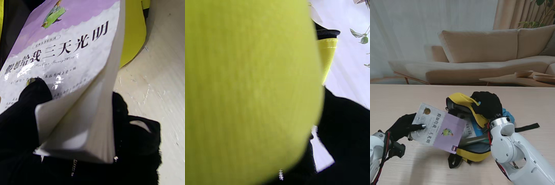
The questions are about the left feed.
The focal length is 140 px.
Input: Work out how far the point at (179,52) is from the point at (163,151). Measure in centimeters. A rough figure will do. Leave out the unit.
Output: 15
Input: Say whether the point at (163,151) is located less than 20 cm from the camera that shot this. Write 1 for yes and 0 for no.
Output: 0
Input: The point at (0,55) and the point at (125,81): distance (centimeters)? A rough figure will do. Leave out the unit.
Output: 24
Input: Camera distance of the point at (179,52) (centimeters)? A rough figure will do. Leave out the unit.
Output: 21
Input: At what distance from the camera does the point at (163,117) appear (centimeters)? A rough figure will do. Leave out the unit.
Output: 24
